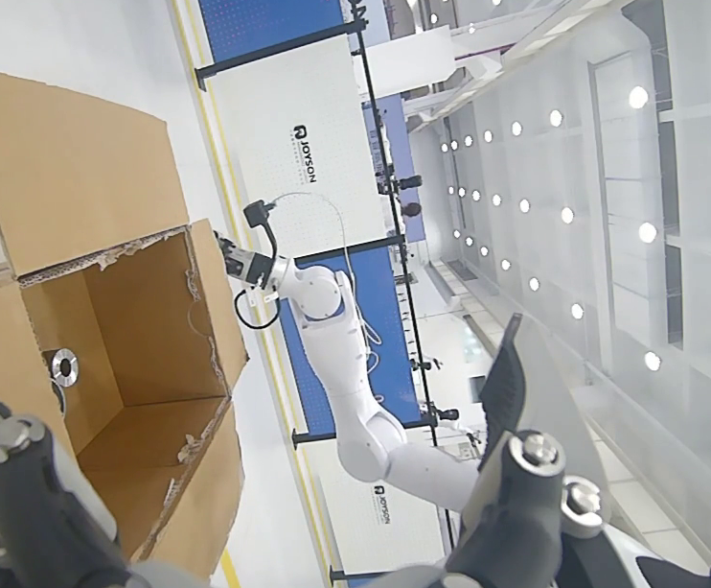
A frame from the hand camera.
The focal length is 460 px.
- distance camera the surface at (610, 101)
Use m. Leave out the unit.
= 5.43
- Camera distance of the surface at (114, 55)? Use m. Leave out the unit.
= 1.94
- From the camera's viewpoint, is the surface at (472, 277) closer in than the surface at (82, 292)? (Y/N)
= N
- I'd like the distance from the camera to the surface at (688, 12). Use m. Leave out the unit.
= 4.45
